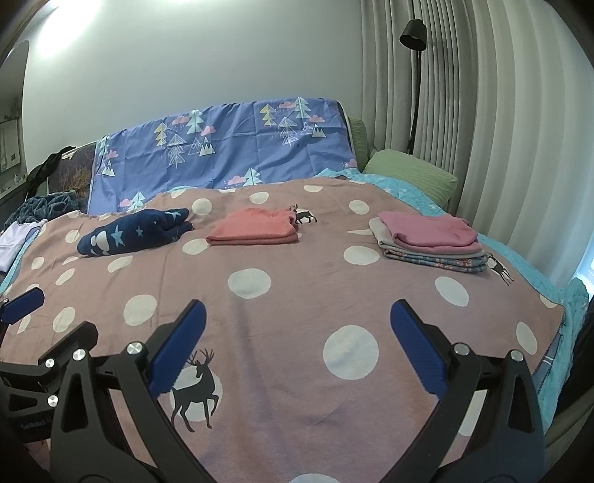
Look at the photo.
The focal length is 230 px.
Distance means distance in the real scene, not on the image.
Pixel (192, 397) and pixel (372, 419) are 0.196 m apart.
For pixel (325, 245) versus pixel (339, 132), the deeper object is pixel (339, 132).
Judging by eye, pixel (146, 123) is 0.935 m from the camera.
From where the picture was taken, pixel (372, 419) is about 0.166 m away.
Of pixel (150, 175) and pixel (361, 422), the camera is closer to pixel (361, 422).
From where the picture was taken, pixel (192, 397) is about 0.189 m away.
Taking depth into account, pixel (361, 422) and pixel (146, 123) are 1.426 m apart.
